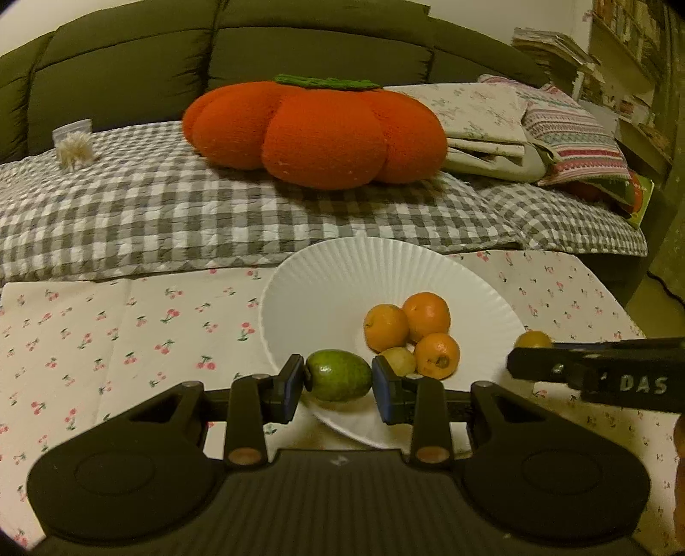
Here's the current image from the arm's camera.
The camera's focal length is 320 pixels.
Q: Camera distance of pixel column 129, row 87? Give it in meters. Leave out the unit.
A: 0.550
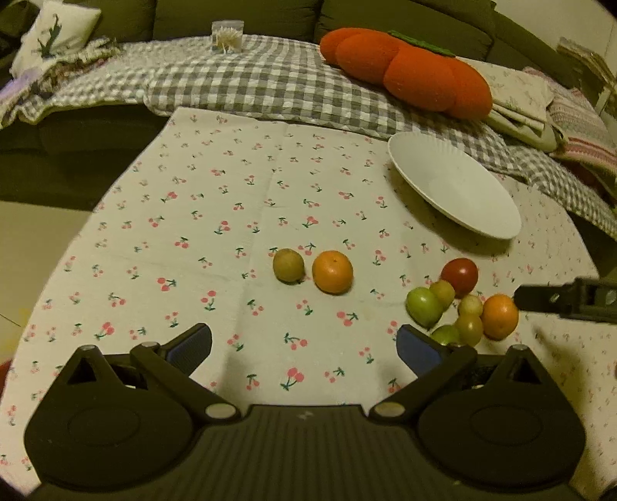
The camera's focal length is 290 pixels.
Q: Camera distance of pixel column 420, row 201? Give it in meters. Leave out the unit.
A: 0.346
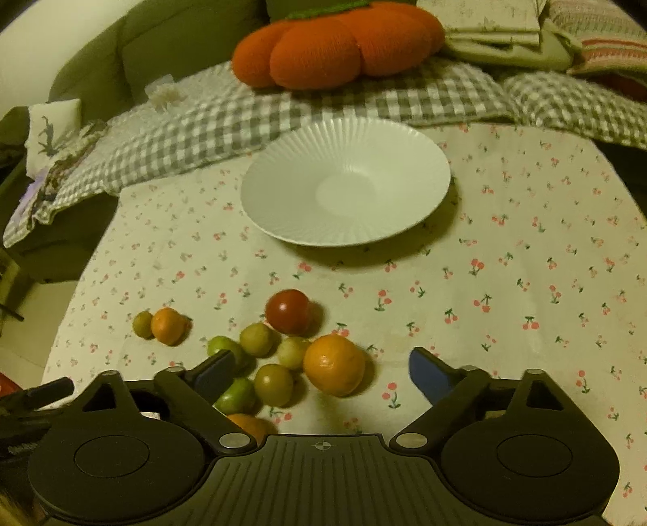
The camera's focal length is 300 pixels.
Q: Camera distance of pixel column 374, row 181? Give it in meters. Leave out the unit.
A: 0.322
